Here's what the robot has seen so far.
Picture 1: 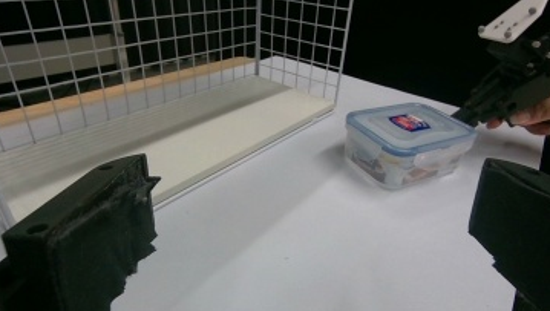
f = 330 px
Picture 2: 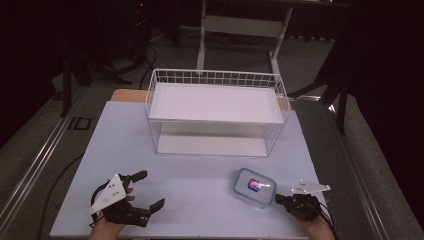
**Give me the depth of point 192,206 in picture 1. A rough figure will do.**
Estimated at 293 mm.

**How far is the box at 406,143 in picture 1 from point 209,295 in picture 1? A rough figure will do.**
approx 220 mm

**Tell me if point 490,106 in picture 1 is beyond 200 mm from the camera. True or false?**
True

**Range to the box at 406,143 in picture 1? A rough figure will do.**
Somewhere near 314 mm.

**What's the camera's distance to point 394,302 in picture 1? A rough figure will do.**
Roughly 222 mm.

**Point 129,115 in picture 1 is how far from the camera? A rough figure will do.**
Roughly 403 mm from the viewpoint.

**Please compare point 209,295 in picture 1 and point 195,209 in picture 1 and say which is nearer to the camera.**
Point 209,295 in picture 1 is closest.

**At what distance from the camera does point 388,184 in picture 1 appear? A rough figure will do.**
Around 326 mm.

